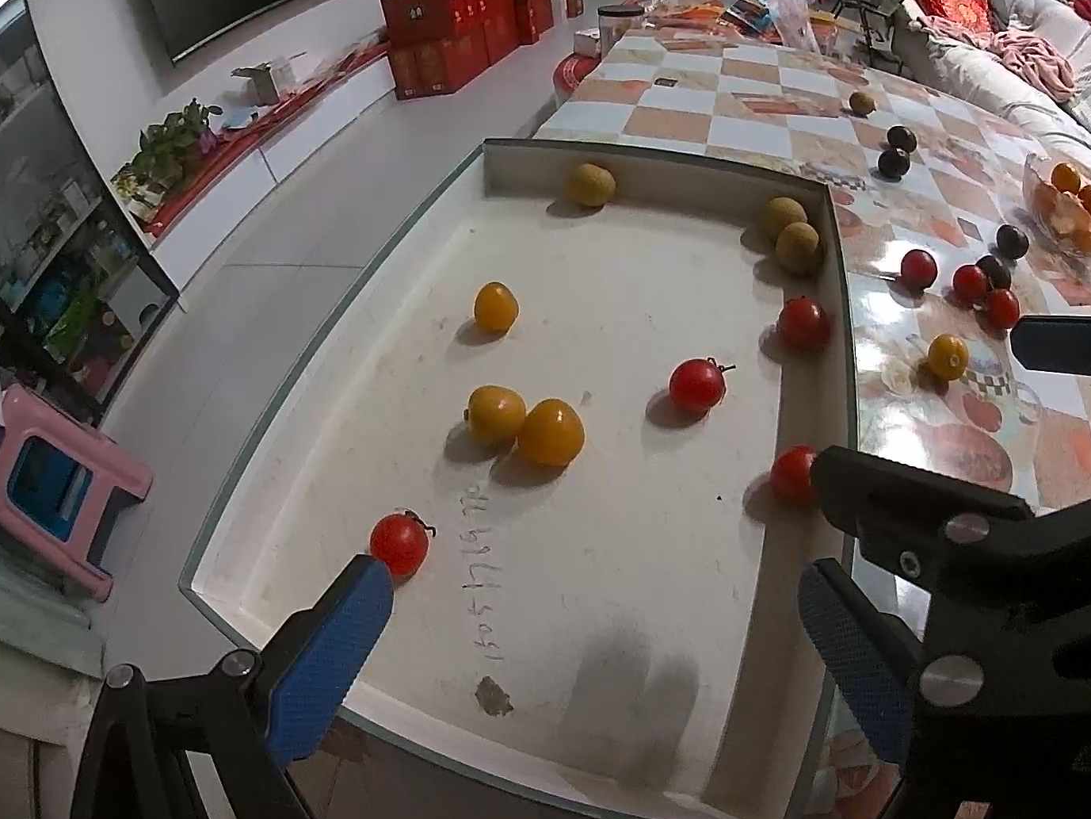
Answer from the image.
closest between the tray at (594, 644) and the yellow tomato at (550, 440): tray
